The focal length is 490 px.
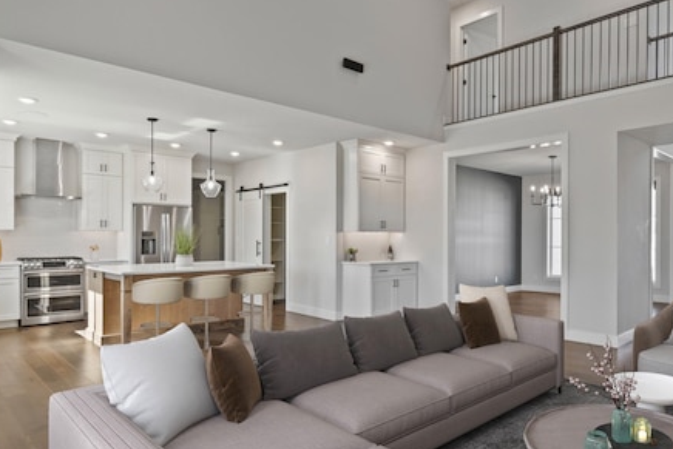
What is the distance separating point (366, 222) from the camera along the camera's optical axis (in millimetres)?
7310

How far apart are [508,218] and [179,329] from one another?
957cm

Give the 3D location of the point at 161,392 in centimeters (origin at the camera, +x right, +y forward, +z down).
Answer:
(-74, 213, 72)

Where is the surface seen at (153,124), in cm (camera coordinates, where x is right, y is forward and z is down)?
(-230, 648, -127)

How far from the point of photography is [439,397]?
274 centimetres

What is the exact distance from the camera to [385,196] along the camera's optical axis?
24.8 feet

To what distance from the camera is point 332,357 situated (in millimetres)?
2935

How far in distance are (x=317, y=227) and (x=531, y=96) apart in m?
3.79

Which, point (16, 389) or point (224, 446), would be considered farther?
point (16, 389)

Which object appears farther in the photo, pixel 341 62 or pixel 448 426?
pixel 341 62

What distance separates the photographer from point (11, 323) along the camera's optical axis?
691cm

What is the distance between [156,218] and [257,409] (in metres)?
6.42

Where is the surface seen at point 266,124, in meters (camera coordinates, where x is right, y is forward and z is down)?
(-0.87, 6.33, -1.26)

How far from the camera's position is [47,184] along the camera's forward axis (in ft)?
24.7

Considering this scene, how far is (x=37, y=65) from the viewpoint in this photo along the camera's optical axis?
4.37 m

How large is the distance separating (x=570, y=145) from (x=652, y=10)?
2.36 m

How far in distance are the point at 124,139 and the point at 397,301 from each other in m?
4.72

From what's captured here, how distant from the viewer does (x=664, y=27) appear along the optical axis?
661 cm

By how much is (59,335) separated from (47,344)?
21.8 inches

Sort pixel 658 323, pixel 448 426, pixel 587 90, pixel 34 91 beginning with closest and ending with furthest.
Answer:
pixel 448 426 → pixel 658 323 → pixel 34 91 → pixel 587 90

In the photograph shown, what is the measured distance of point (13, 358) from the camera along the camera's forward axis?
207 inches

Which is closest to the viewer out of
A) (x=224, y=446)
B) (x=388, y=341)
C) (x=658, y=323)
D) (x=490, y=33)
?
(x=224, y=446)

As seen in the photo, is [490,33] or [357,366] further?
[490,33]
